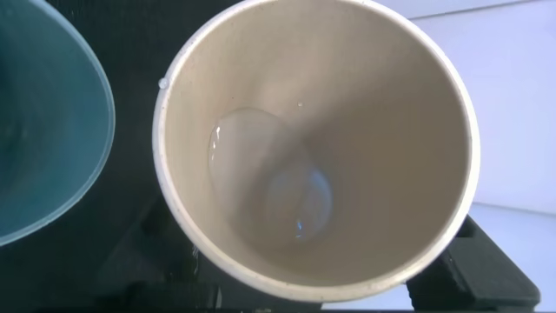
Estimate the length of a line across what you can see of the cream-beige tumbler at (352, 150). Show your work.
Physical size ≈ 7.7 cm
Edges: (154, 150), (479, 150)
Size in the image = 479 - 154 = 325 px
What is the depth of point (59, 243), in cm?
18.0
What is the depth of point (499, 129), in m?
0.433
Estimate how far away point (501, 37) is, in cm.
34.4
